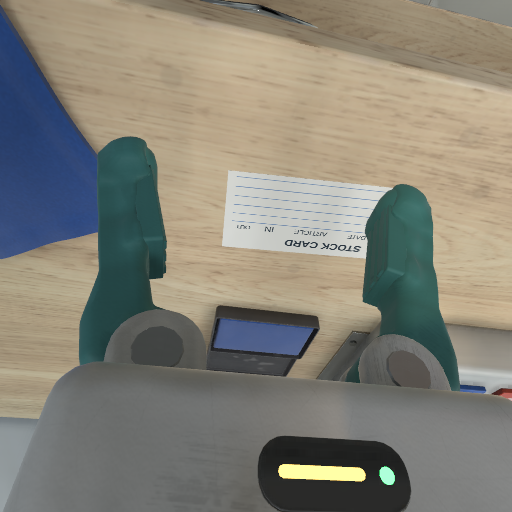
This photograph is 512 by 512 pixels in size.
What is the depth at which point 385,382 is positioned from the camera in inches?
2.75

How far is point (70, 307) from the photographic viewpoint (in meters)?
0.369

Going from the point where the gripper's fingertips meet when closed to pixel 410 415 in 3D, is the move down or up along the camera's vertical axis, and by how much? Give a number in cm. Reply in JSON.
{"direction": "down", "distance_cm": 4.6}

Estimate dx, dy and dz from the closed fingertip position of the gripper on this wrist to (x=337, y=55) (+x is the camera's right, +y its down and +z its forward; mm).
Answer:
(40, -86, 74)

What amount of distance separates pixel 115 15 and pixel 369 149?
0.165 meters

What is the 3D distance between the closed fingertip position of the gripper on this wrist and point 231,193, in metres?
0.145

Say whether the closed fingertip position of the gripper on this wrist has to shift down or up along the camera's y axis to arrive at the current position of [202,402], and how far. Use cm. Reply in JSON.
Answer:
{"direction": "down", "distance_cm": 4.2}

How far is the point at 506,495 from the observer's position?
46mm

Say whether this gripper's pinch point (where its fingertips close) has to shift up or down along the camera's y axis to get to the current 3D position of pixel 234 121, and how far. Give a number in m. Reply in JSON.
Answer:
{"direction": "up", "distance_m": 0.061}

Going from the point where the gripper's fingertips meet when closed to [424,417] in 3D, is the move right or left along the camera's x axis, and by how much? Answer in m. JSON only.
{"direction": "right", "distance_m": 0.019}

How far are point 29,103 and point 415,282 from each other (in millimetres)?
230

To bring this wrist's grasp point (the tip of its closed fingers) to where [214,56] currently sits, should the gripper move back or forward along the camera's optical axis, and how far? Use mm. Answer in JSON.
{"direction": "forward", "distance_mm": 74}

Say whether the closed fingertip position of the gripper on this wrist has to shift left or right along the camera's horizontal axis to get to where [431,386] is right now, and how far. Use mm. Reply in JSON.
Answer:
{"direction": "right", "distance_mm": 31}

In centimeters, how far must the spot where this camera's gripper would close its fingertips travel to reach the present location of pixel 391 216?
4.0

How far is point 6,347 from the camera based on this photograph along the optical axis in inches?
16.91

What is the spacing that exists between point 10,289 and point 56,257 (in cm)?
7.8

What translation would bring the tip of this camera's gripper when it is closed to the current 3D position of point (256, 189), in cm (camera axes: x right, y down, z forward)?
(-0.4, -2.5, 13.9)

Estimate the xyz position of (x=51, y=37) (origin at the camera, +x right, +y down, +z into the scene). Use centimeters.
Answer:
(-10.7, -11.5, 18.7)

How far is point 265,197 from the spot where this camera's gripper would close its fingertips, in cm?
14.6

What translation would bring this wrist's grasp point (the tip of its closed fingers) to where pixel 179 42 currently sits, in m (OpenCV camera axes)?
(-0.045, -0.090, 0.069)
